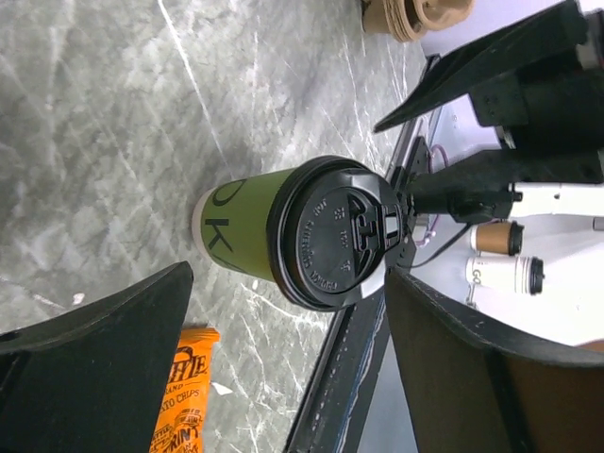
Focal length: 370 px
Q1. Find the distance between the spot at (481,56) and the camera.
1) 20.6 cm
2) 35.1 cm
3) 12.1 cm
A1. 1

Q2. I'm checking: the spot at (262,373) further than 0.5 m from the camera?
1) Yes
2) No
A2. 2

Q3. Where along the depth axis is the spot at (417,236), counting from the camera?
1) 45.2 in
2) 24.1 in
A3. 2

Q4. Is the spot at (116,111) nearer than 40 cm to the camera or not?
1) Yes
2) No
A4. 1

